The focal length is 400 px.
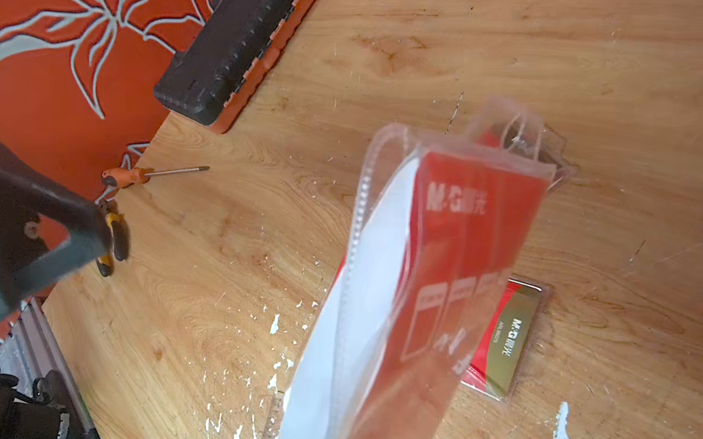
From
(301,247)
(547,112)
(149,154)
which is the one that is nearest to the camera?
(547,112)

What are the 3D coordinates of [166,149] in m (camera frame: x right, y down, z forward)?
(-0.325, -0.113, 0.675)

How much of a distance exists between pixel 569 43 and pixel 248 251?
0.377 metres

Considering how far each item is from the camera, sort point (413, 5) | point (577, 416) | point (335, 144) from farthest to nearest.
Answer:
point (413, 5)
point (335, 144)
point (577, 416)

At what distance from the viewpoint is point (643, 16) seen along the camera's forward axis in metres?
0.369

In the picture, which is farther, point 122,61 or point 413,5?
point 122,61

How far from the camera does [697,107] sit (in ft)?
1.033

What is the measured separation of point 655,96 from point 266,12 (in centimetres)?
48.2

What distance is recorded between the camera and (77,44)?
2.120 feet

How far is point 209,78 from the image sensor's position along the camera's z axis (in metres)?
0.580

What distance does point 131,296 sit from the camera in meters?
0.537

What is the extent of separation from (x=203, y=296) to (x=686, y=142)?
18.43 inches

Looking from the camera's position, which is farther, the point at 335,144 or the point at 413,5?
the point at 413,5

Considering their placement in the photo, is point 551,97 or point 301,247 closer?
point 551,97

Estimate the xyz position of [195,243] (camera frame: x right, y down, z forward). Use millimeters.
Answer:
(-214, 30, 521)

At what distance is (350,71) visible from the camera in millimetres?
526

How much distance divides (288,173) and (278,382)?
0.777ft

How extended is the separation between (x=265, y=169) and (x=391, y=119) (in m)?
0.174

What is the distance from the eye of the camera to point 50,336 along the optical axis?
592mm

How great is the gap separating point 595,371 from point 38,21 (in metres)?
0.823

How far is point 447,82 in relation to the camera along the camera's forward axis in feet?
1.441

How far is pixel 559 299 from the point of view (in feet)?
0.964

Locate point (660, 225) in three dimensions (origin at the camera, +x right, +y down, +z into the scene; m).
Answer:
(0.208, 0.006, 0.289)
